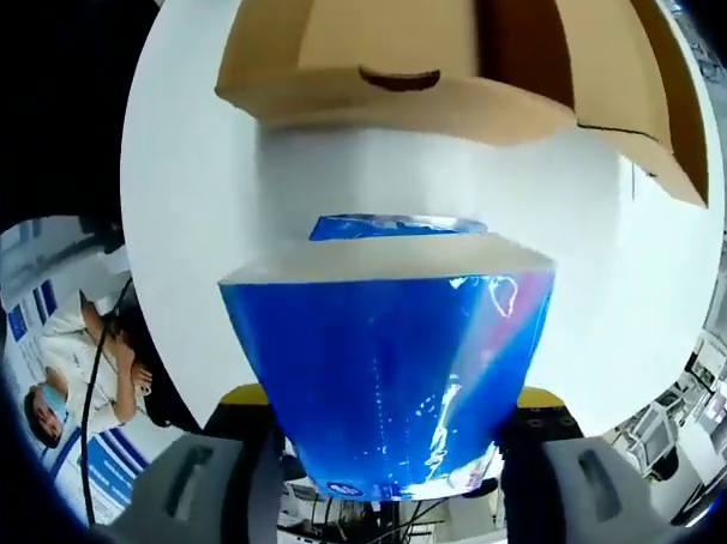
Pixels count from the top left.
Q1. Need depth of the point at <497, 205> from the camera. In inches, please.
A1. 6.6 in

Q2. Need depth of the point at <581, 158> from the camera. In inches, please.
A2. 5.6 in

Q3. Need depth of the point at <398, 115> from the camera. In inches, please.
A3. 4.8 in

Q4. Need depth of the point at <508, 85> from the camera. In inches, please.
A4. 2.5 in

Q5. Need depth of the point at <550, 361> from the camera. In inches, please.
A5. 8.1 in

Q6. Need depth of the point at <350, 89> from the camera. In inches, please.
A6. 3.5 in

